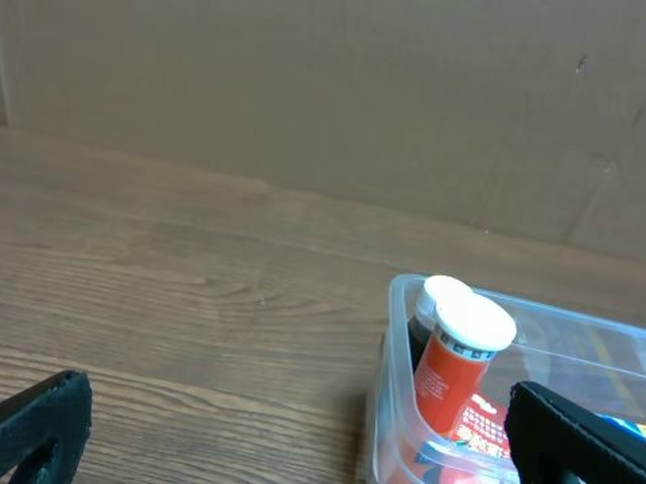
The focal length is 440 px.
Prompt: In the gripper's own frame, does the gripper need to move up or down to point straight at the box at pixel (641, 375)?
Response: down

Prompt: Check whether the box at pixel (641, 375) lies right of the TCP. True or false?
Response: true

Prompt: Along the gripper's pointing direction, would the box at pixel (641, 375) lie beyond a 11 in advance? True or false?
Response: false

